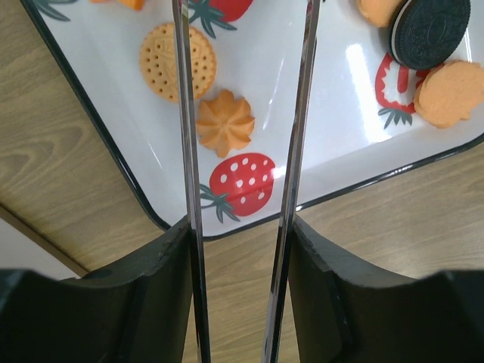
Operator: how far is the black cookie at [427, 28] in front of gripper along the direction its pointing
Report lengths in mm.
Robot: 93 mm.
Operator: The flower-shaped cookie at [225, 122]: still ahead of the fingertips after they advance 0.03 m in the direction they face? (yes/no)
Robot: Yes.
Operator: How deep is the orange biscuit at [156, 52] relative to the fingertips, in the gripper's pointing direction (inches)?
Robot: 3.8 in.
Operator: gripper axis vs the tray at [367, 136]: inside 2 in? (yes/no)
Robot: No.
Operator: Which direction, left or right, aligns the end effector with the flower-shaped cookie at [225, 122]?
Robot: Left.
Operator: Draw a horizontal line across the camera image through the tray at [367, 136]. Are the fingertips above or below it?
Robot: Below.
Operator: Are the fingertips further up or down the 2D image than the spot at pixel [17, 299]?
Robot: Up.
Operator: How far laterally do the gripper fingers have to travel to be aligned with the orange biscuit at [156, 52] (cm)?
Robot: 5.2 cm to the left.
